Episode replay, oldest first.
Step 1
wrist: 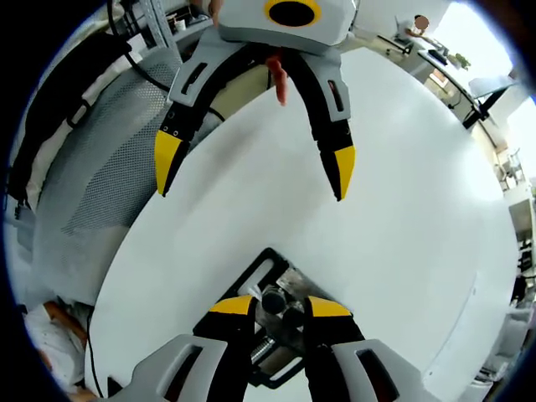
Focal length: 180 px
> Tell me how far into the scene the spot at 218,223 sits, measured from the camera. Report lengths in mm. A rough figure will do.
204 millimeters
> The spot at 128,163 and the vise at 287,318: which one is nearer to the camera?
the vise at 287,318
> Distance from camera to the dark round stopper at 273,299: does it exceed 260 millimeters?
no
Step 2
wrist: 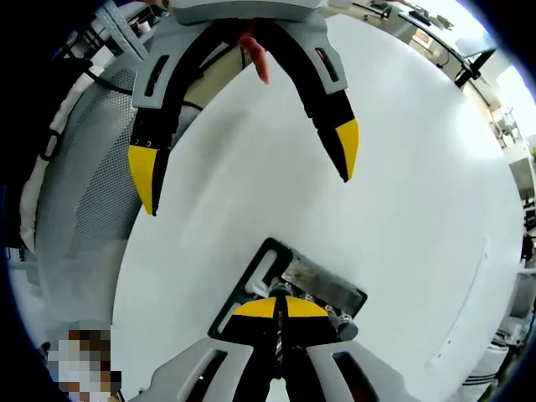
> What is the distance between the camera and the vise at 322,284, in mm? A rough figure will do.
139 millimeters
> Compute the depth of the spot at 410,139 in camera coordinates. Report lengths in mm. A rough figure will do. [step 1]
237 millimeters
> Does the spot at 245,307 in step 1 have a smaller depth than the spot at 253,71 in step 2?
yes
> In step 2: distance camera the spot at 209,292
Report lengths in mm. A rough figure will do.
182 millimeters
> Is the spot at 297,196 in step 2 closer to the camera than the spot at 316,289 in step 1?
no
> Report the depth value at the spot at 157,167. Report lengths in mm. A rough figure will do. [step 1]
108 millimeters
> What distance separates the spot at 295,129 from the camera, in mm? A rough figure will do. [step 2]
196 millimeters
